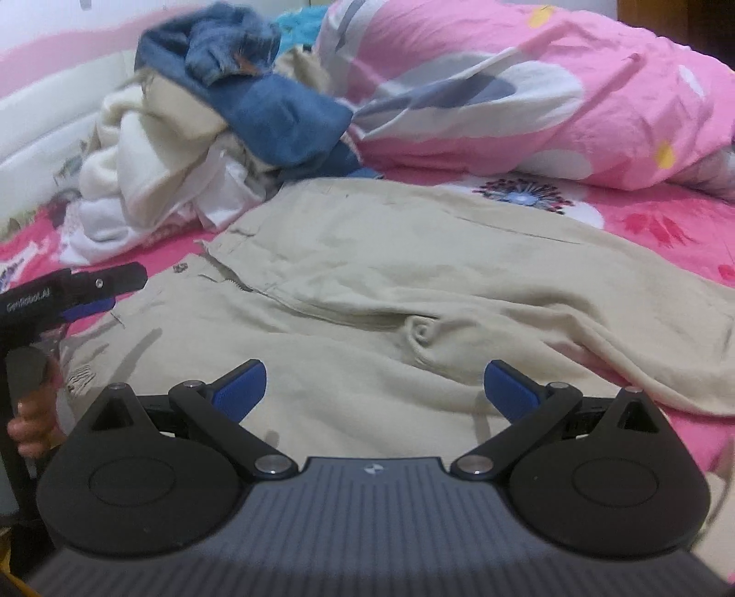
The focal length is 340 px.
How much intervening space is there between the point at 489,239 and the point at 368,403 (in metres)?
0.217

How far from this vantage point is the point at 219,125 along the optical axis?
0.365 m

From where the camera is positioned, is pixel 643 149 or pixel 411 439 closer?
pixel 411 439

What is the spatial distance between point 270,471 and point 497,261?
0.864 ft

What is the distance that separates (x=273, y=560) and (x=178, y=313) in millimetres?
254

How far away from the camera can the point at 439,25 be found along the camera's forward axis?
0.366 metres

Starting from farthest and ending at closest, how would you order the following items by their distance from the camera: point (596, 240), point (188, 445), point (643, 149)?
point (643, 149) > point (596, 240) > point (188, 445)

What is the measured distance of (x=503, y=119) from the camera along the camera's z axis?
0.358 meters

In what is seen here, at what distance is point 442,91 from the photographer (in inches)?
14.14

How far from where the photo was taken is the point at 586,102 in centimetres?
34.5

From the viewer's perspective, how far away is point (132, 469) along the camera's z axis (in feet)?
0.162

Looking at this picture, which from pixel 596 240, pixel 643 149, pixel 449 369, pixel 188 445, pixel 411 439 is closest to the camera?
pixel 188 445

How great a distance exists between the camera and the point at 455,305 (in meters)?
0.214

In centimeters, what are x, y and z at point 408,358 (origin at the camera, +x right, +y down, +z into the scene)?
(2.0, 3.9, 20.4)

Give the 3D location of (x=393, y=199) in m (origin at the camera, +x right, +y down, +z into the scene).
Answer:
(0.023, -0.116, 0.415)

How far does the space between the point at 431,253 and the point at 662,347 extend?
21.5 cm

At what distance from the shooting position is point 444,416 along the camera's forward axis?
165 millimetres

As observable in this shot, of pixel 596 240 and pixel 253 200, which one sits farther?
pixel 253 200

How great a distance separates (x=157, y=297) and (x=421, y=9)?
1.713 feet

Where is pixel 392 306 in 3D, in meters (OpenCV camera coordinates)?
(0.011, 0.008, 0.219)

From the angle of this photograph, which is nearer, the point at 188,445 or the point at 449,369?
the point at 188,445

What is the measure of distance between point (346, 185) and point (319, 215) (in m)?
0.084

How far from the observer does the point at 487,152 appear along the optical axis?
393 millimetres
